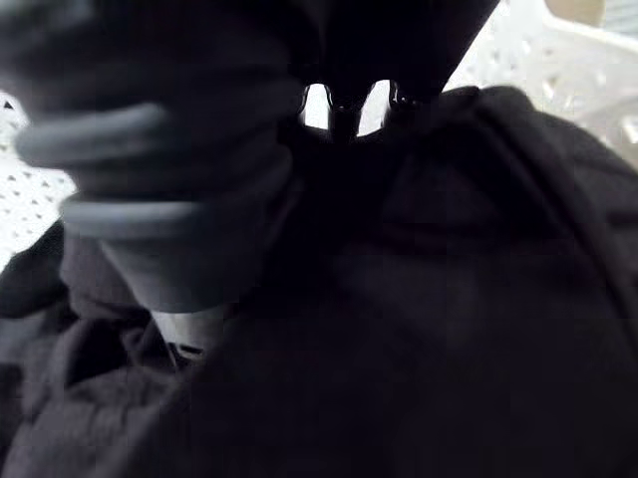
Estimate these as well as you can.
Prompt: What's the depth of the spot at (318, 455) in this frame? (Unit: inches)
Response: 2.3 inches

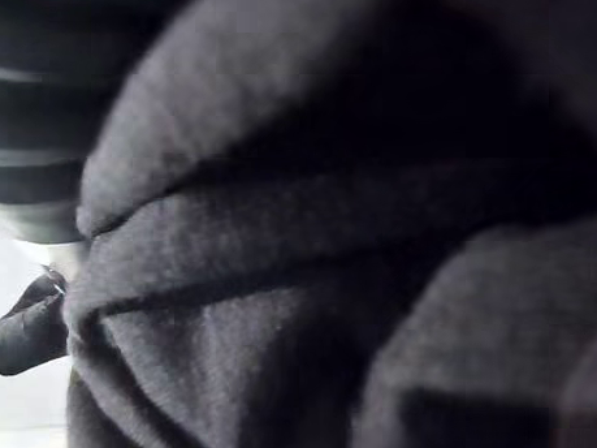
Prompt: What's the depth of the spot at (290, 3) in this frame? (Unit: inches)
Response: 1.5 inches

